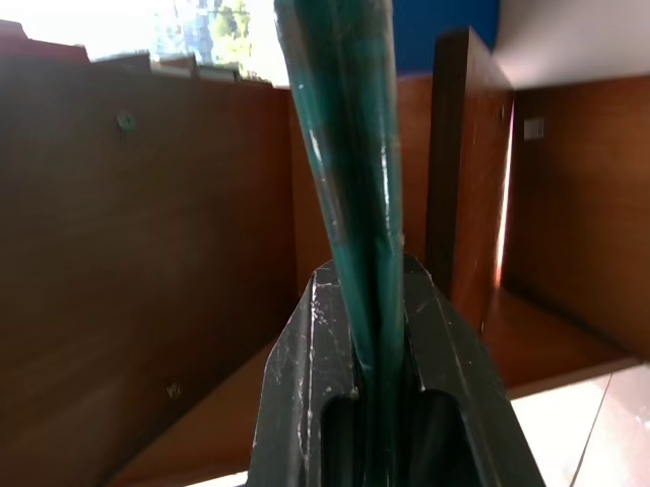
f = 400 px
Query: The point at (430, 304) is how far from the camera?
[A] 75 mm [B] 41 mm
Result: A
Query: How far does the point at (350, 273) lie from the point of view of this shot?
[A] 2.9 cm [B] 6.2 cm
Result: B
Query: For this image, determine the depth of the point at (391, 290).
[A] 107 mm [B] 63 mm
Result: B
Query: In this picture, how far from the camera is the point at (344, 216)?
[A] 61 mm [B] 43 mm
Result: A
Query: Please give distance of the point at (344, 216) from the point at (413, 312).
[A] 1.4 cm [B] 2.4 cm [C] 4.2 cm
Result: B
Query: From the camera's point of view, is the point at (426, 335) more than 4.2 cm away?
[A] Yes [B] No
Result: A
